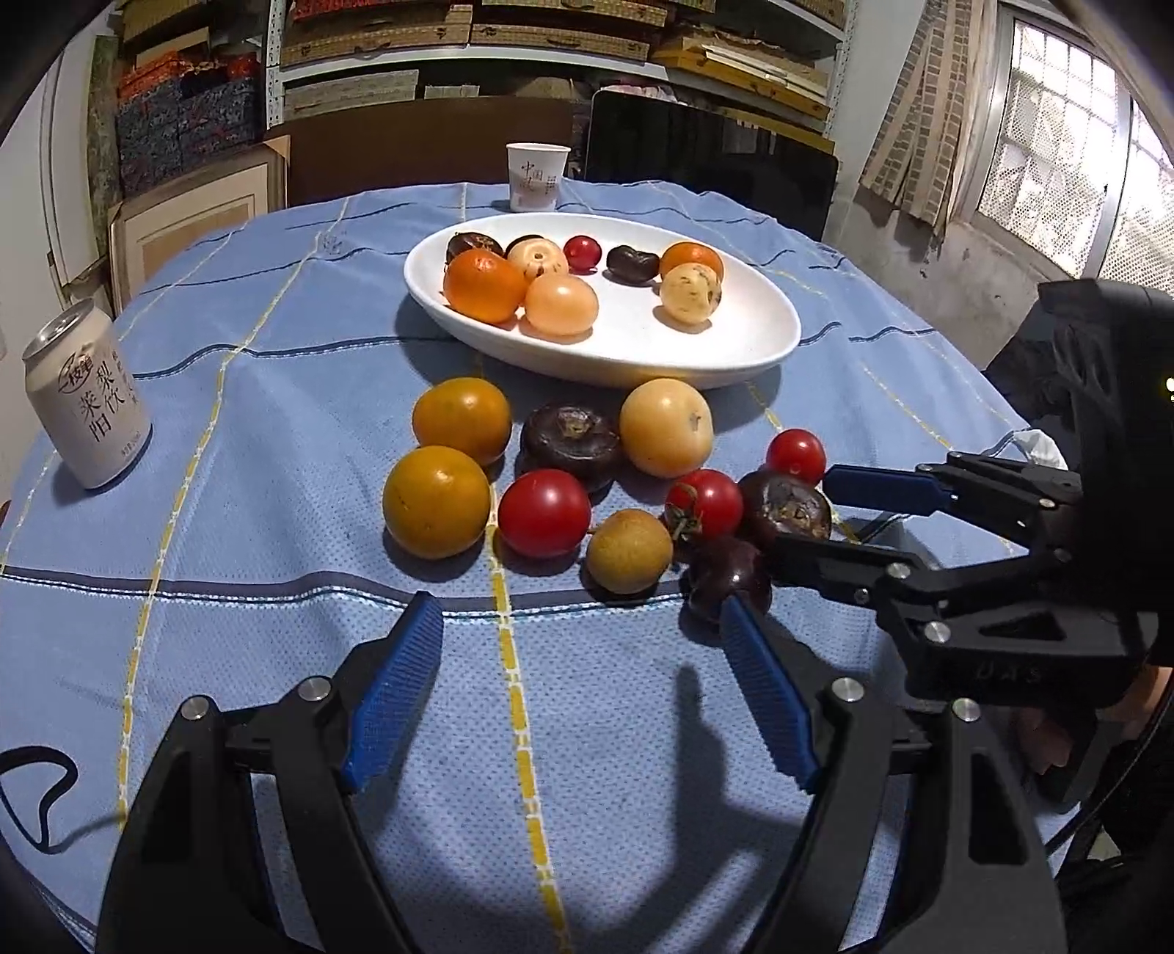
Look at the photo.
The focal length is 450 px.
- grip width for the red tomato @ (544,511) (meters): 0.03
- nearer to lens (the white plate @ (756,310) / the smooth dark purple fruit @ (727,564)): smooth dark purple fruit
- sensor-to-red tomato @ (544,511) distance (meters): 0.15
